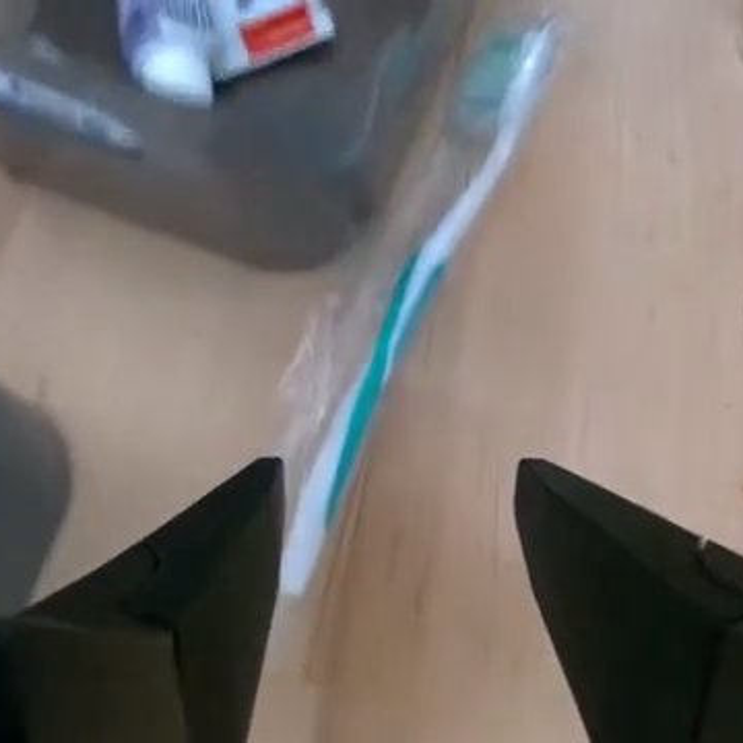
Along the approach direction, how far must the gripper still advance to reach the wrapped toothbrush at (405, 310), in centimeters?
approx. 6.8 centimeters
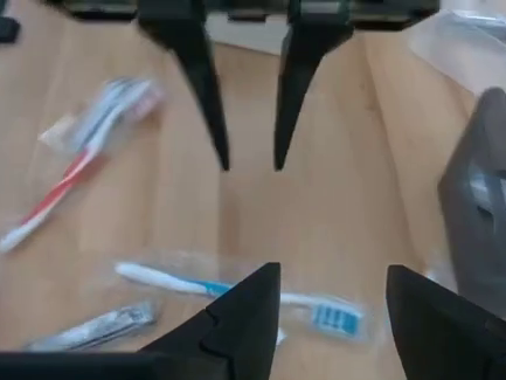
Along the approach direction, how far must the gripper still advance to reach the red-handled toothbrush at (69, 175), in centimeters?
approx. 16.4 centimeters
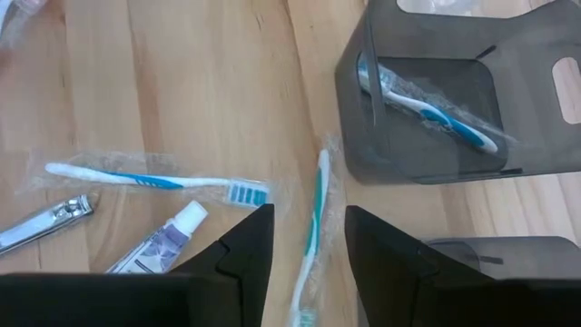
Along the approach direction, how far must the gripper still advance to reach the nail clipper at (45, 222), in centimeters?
approx. 7.5 centimeters
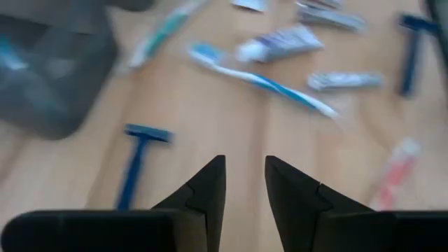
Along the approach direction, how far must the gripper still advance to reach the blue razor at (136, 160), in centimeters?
approx. 7.6 centimeters
